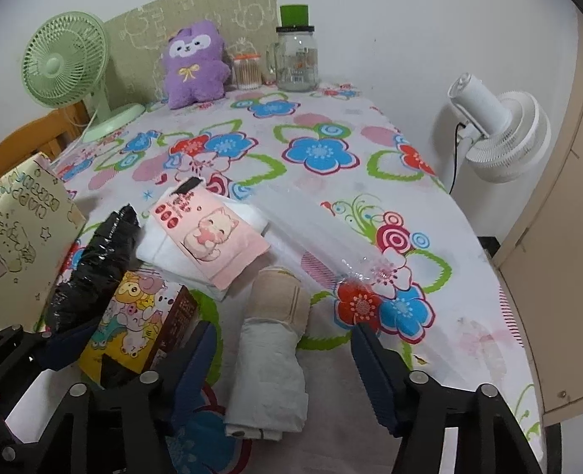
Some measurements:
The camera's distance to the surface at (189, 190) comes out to 0.173 m.
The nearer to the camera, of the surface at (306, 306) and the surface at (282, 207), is the surface at (306, 306).
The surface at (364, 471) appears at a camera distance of 0.081 m.
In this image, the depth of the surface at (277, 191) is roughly 0.221 m.
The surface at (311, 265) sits 0.169 m from the camera.
